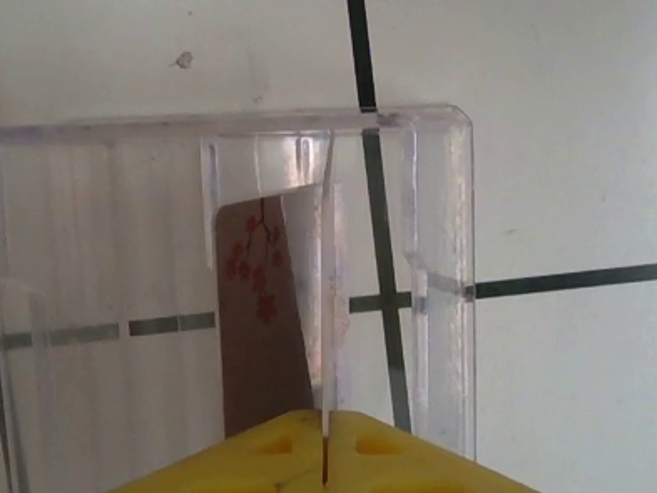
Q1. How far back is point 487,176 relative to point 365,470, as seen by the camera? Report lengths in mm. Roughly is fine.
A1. 80 mm

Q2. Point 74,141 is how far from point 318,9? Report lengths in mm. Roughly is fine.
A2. 66 mm

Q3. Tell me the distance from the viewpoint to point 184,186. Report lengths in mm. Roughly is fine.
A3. 156 mm

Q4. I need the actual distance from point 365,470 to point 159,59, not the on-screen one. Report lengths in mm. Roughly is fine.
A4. 112 mm

